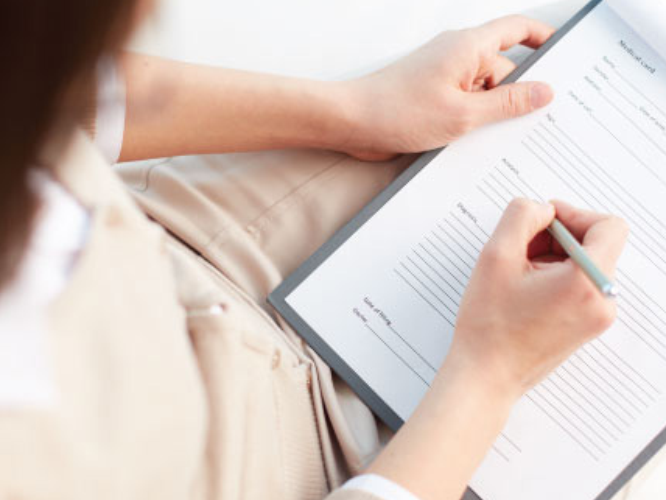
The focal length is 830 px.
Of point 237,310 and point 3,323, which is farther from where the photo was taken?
point 237,310

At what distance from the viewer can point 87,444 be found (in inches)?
15.6

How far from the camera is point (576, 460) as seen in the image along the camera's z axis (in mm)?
625

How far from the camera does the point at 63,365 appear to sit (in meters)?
0.40

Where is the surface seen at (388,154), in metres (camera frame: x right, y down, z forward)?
(0.05, -0.08, 0.71)

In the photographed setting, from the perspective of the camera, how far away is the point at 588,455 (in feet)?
2.05

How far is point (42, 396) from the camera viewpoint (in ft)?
1.22

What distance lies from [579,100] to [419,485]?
0.34 meters

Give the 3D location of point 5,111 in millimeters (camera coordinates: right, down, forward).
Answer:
(-109, -46, 270)

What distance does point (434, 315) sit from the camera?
25.7 inches

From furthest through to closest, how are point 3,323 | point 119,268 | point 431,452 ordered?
1. point 431,452
2. point 119,268
3. point 3,323

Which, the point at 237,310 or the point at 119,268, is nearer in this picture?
the point at 119,268

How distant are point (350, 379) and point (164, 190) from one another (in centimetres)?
21

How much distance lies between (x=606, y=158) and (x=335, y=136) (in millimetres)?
216

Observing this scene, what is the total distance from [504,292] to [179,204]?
0.87 ft

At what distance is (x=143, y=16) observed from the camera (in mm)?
332

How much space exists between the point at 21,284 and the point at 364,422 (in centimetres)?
34

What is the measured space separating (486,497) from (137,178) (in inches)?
15.2

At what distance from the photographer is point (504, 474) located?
2.04 feet

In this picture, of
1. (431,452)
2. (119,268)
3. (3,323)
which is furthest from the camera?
(431,452)

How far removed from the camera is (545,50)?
27.5 inches

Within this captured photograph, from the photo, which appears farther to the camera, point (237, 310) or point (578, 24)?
point (578, 24)

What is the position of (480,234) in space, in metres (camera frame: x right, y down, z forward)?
(0.12, -0.01, 0.66)
